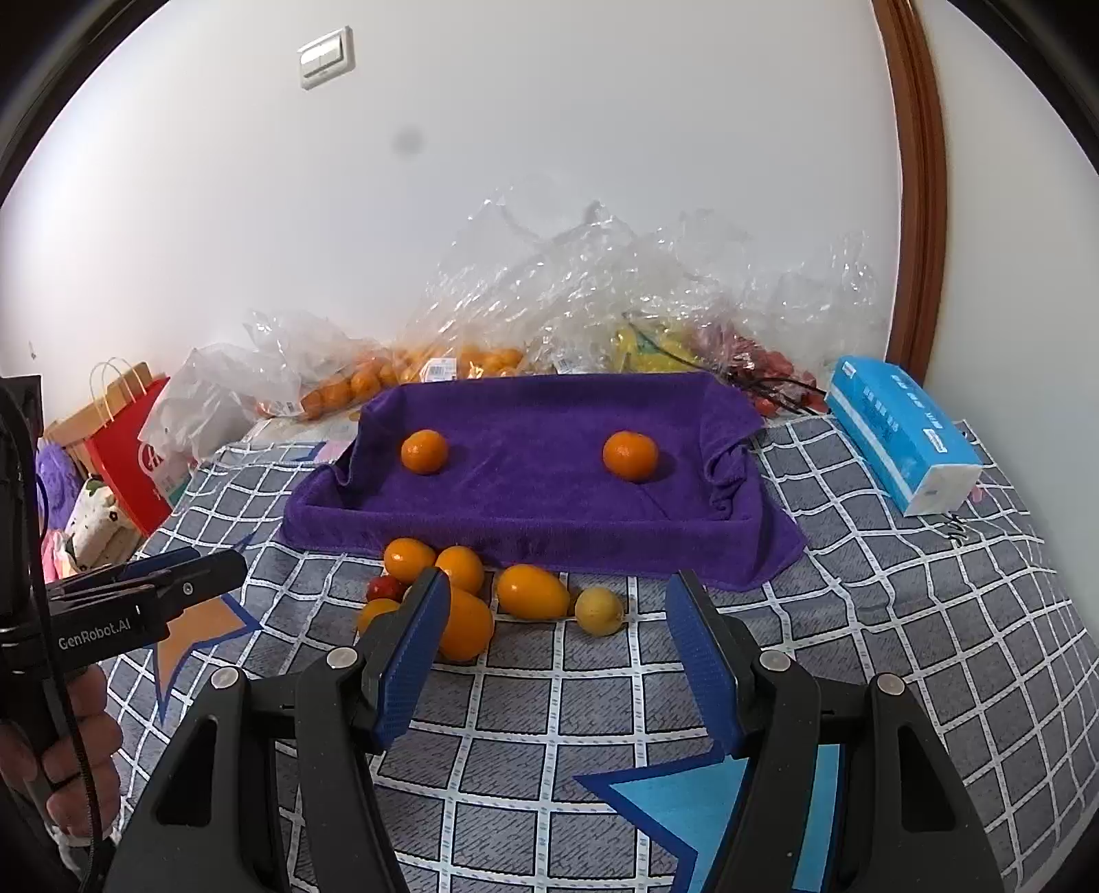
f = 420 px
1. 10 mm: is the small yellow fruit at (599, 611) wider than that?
Yes.
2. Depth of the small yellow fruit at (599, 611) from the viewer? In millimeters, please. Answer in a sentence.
The distance between the lens and the small yellow fruit at (599, 611) is 218 mm.
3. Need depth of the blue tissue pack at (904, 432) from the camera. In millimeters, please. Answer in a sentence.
From the lens, the blue tissue pack at (904, 432) is about 243 mm away.
